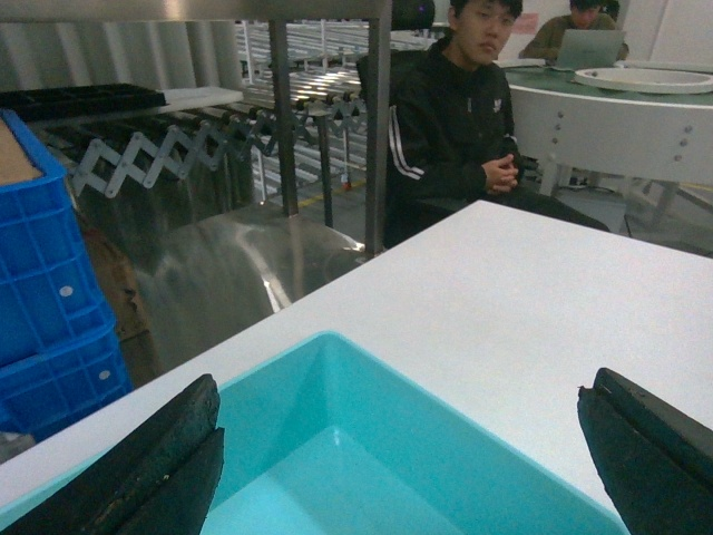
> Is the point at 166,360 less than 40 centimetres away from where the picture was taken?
No
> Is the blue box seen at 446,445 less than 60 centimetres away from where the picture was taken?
Yes
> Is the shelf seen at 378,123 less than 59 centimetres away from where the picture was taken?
No
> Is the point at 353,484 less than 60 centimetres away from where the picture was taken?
Yes
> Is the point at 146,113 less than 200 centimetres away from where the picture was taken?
Yes
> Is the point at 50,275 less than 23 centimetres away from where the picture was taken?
No
